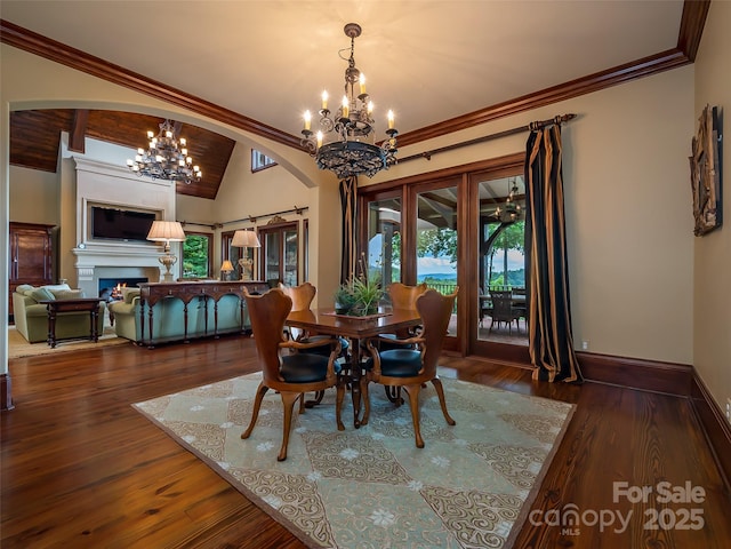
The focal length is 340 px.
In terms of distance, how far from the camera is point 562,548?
4.38 ft

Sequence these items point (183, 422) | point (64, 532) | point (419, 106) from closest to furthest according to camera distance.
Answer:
point (64, 532) → point (183, 422) → point (419, 106)

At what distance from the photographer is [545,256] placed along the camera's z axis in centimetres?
359

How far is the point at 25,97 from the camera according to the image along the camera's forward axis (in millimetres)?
2781

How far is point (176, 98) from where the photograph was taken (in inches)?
144

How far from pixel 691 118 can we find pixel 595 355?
89.7 inches

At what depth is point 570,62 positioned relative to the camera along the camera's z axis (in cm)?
316

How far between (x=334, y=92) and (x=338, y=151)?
5.25 ft

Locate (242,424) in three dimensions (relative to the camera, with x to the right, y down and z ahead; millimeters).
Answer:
(-874, 1069, 2422)

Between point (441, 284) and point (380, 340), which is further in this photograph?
point (441, 284)

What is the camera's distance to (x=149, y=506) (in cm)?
158

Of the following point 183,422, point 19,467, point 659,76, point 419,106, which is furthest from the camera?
point 419,106

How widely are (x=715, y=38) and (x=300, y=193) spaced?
21.1ft

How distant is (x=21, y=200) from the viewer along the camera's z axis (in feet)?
25.2

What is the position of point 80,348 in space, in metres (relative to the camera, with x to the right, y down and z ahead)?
(-3.94, 1.02, 4.70)

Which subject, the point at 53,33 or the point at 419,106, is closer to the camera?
the point at 53,33

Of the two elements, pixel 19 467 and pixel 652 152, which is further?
pixel 652 152

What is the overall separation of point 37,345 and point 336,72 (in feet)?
18.1

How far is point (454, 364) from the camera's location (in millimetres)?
4078

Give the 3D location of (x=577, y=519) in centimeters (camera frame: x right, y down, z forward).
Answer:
(93, 108, 150)

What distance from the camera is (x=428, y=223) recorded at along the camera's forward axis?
4.89 metres

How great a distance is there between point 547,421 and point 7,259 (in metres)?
4.37

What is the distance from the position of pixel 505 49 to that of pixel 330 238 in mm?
3436
